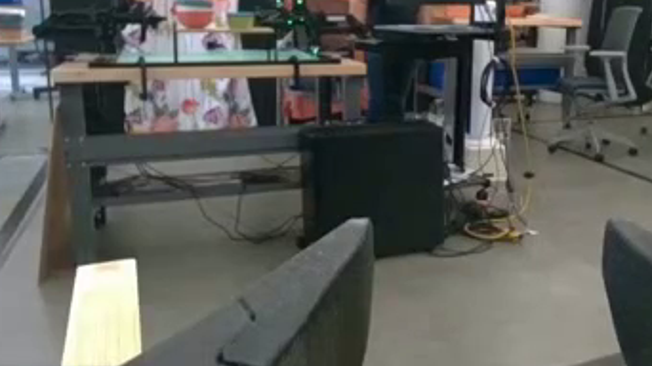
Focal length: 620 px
depth of the surface at (189, 145) = 2.92 m
dist the surface at (426, 243) to the surface at (20, 231) = 2.03 m
depth to the surface at (426, 243) = 2.85 m
the surface at (546, 42) range from camera = 4.80 m
farther from camera (the surface at (325, 132) vs the surface at (300, 317)) = the surface at (325, 132)
range to the surface at (20, 231) = 3.37 m
